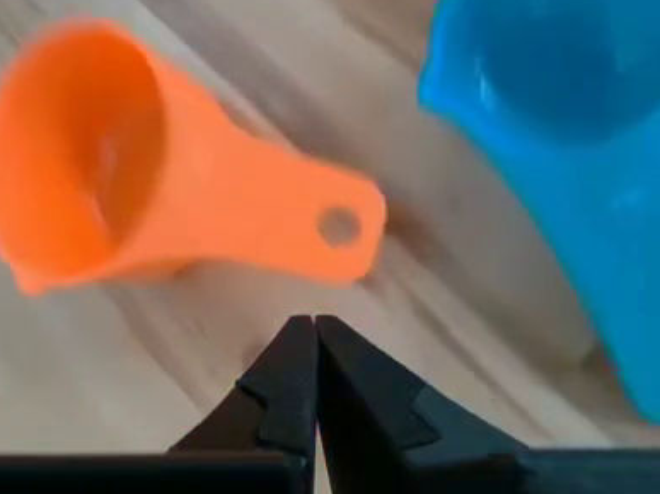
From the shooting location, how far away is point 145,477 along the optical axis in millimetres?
33

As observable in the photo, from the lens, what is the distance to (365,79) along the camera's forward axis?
0.187 m

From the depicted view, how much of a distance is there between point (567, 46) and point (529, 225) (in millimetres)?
49

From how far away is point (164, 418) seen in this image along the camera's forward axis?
0.675 ft

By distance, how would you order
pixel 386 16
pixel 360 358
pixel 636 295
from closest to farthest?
pixel 360 358 < pixel 636 295 < pixel 386 16

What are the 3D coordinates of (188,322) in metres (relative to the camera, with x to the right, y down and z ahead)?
(-0.054, 0.029, 0.205)

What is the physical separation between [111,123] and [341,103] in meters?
0.078

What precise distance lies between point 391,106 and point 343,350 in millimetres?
115

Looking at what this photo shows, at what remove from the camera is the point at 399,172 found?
0.593 feet

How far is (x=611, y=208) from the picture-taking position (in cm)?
13.9

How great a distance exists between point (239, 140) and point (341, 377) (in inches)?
3.30

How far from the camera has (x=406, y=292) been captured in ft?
0.582

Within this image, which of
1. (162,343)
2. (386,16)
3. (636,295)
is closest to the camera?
(636,295)

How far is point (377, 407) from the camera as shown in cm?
6.8

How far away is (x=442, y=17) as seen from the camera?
14.6 centimetres

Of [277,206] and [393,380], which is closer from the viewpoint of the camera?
[393,380]

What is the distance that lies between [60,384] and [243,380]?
0.187 m

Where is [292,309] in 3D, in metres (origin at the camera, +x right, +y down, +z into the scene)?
(-0.013, 0.021, 0.191)

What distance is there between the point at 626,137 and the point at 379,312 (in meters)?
0.083

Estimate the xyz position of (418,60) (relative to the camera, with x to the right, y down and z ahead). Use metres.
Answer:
(0.028, -0.060, 0.182)

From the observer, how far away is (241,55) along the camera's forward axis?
20.5cm

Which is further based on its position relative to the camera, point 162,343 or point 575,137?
point 162,343

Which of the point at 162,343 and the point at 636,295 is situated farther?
the point at 162,343
